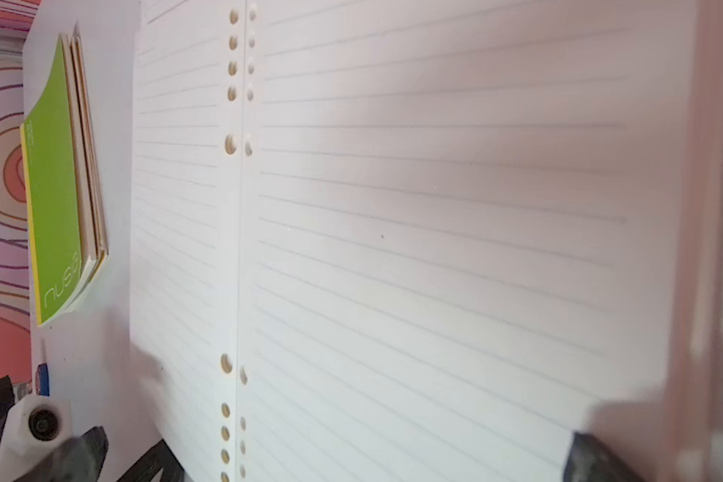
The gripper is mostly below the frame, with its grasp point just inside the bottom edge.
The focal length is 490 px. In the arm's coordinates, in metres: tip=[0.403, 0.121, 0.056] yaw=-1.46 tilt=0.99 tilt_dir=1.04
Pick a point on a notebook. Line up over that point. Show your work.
Notebook: at (67, 232)
Spot straight below the gripper: (472, 412)
Offset right in the image ≈ -0.401 m
Offset up in the image ≈ 0.031 m
Image right, in the arm's axes = (cos(yaw), sin(yaw)) = (cos(-1.46), sin(-1.46)) = (0.111, -0.994)
Image up, in the arm's axes = (-sin(yaw), cos(yaw)) = (0.994, 0.111)
Move = offset right · image right + offset up · image up = -0.401 · (0.111, -0.994) + 0.031 · (0.994, 0.111) = (-0.014, 0.402) m
New position = tip + move = (0.403, 0.121) + (-0.014, 0.402) = (0.389, 0.523) m
Distance to move = √((-0.014)² + 0.402²) = 0.402 m
Lined up before the move (within 0.02 m)? 0.402 ≥ 0.02, so no
